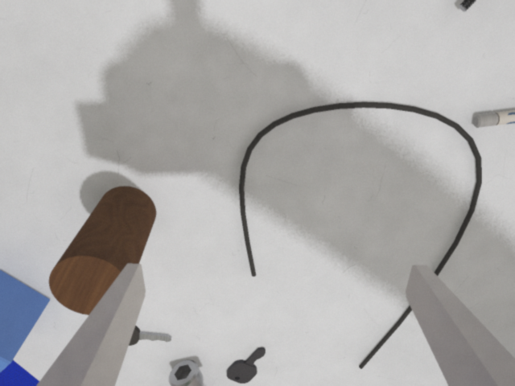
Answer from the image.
measured fingertip distance to the key at (147, 336) ... 18.4 cm.
fingertips to the cylinder at (103, 248) along approach axis ... 2.8 cm.
gripper advance to level with the key at (245, 367) ... 9.2 cm.
forward gap from fingertips along the gripper's axis to the point at (507, 264) ... 10.7 cm.
